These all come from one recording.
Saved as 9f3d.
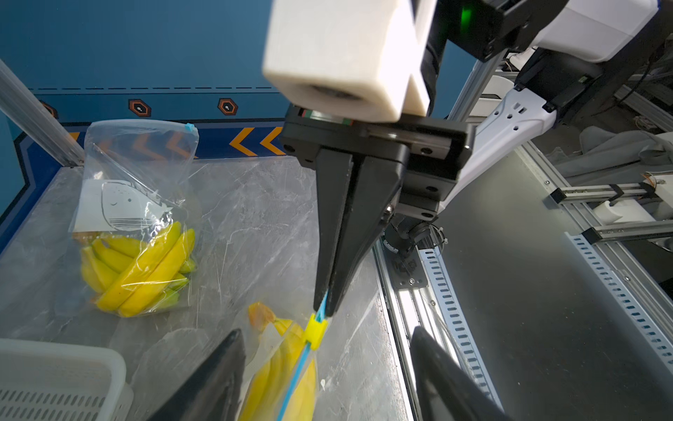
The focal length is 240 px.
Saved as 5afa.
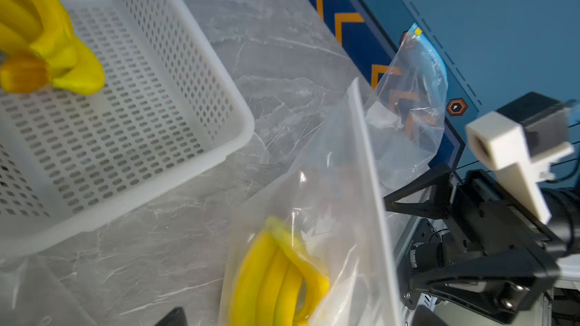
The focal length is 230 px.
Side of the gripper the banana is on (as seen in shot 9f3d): left
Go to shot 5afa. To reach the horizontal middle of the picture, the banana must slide right.
